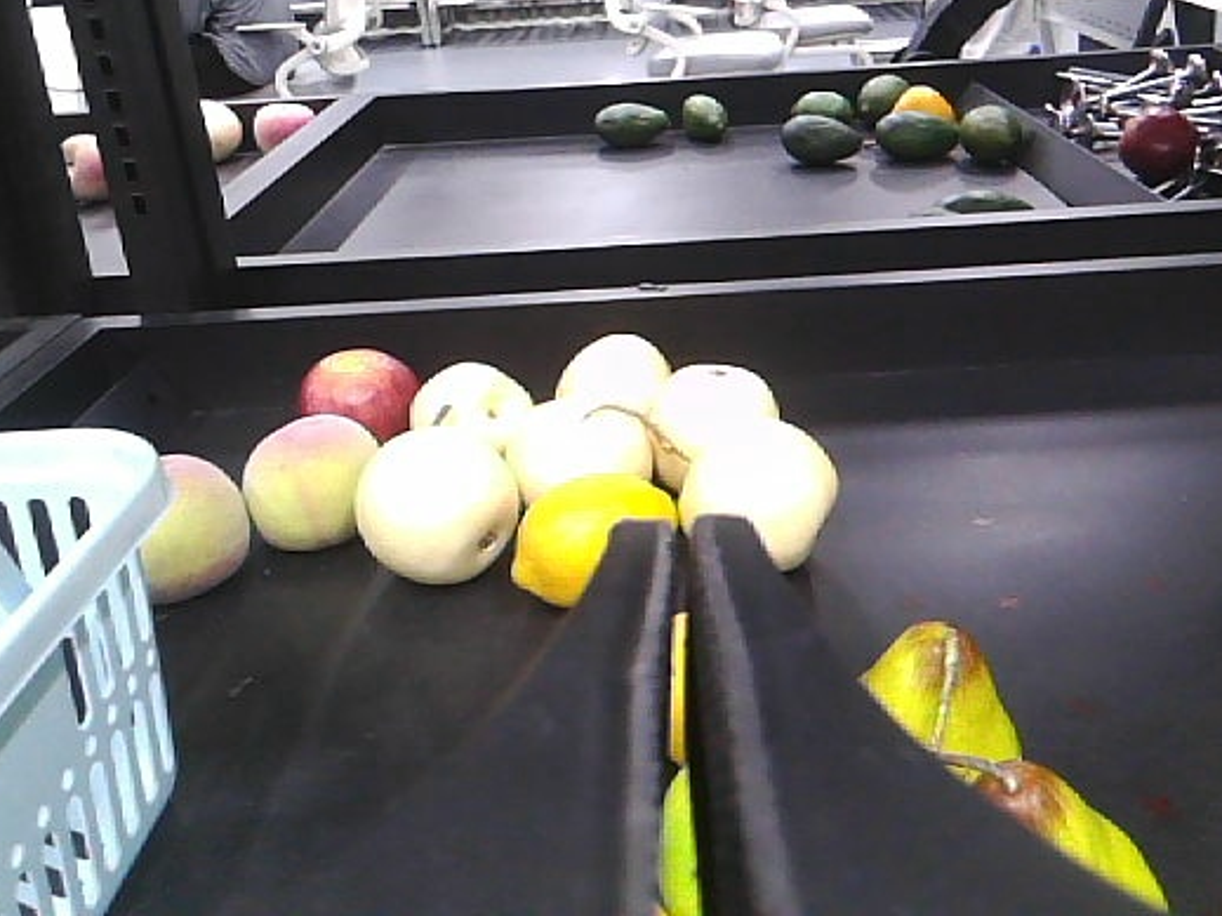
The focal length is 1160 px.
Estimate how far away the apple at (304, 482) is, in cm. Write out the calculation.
Physical size ≈ 7.8 cm
Edge pixels: (286, 550), (322, 416)
Apparent size = √((322 - 286)² + (550 - 416)²) = 139 px
Depth = focal length × physical size / apparent size = 1160 × 7.8 / 139 = 65.1 cm
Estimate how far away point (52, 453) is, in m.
0.47
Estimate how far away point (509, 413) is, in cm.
70.9
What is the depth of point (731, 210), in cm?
123.5
